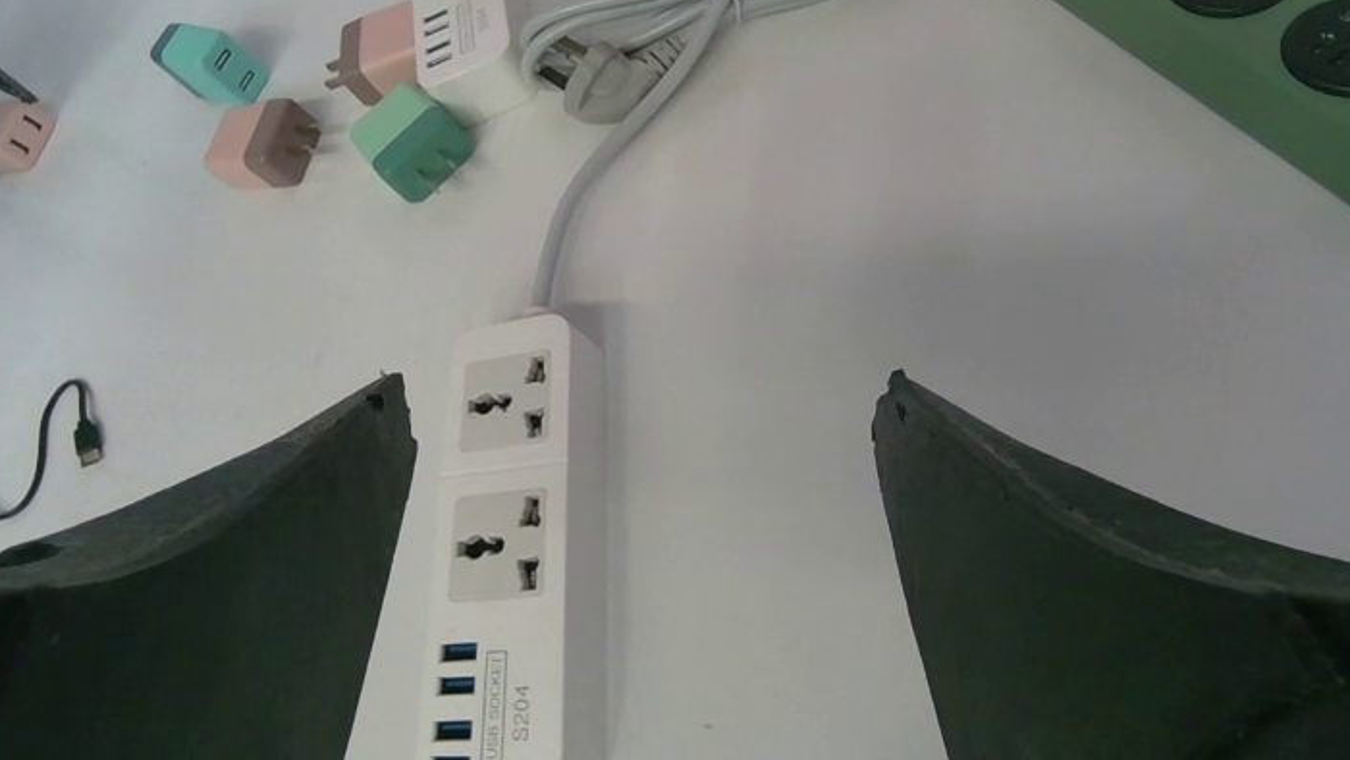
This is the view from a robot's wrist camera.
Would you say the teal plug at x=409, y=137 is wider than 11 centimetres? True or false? False.
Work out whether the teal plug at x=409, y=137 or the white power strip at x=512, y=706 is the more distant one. The teal plug.
